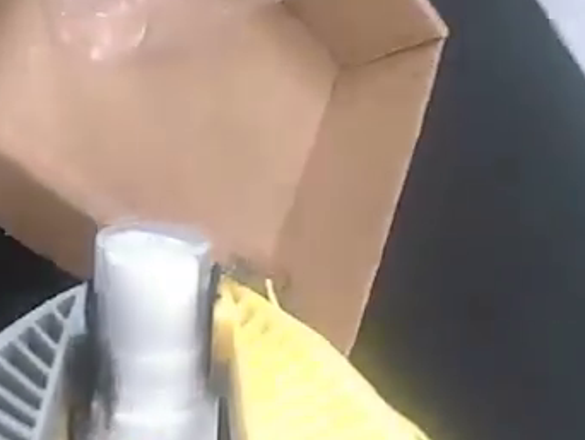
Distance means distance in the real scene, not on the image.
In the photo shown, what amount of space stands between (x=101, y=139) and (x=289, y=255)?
0.093 m

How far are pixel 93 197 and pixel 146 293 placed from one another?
0.287ft

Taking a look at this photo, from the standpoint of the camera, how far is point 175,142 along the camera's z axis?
281mm

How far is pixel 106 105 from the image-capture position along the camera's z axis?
0.260 m

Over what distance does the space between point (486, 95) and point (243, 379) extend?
1.196 feet

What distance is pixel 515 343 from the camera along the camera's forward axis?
1.421ft

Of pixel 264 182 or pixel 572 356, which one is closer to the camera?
pixel 264 182

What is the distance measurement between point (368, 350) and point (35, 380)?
252mm

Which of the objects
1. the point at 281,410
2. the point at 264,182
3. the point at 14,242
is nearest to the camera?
the point at 281,410

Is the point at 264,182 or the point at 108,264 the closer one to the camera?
the point at 108,264

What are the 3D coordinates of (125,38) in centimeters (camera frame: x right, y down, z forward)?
(-5.8, -6.4, 26.8)

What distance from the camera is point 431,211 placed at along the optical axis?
0.393 meters

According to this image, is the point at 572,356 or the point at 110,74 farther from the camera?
the point at 572,356

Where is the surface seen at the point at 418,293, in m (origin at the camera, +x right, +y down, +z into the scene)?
(0.059, 0.035, 0.377)

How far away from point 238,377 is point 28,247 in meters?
0.142

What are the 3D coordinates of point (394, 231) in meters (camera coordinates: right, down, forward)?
(0.047, 0.006, 0.370)

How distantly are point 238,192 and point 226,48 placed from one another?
0.187 feet

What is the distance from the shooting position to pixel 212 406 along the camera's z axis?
0.129 metres

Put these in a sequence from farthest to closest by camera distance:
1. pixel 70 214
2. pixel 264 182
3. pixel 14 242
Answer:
1. pixel 264 182
2. pixel 14 242
3. pixel 70 214

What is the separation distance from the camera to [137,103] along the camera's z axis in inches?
10.63

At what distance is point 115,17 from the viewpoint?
265 mm

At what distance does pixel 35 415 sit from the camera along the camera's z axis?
0.100 m

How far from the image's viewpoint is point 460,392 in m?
0.392
